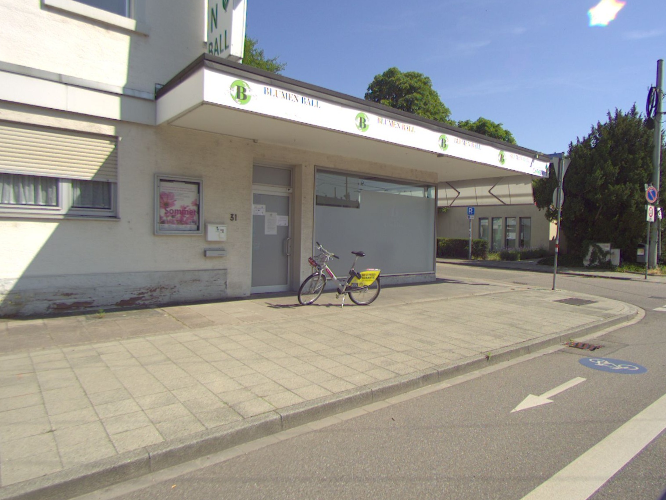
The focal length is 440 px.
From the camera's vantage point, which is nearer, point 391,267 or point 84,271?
point 84,271

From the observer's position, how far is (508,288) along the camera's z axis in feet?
38.1

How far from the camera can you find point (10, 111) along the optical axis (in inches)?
254

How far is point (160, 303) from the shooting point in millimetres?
7786

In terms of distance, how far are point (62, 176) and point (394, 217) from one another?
23.9 feet

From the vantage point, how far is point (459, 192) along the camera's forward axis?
13.7 meters

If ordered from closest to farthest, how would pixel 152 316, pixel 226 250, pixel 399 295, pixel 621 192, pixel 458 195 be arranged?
pixel 152 316 → pixel 226 250 → pixel 399 295 → pixel 458 195 → pixel 621 192

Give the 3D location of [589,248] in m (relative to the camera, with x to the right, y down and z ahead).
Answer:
(11.42, -0.07, 18.90)

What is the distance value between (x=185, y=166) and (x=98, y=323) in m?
3.04

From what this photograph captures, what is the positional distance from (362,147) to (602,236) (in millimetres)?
14822

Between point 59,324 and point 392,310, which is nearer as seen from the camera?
point 59,324

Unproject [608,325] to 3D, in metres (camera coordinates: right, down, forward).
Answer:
(4.98, 1.31, 7.69)

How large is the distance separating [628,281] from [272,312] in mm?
13193

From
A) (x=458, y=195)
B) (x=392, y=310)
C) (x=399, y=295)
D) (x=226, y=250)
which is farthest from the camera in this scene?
(x=458, y=195)

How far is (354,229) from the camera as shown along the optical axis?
414 inches

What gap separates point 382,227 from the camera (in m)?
11.1

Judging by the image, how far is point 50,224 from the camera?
6797 millimetres

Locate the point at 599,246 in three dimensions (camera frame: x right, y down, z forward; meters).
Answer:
(11.68, -0.12, 18.55)

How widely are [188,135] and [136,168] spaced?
1.09m

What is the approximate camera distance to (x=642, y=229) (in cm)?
1770

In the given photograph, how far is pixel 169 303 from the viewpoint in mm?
7746

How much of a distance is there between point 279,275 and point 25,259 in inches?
170

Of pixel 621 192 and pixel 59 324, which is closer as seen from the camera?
pixel 59 324
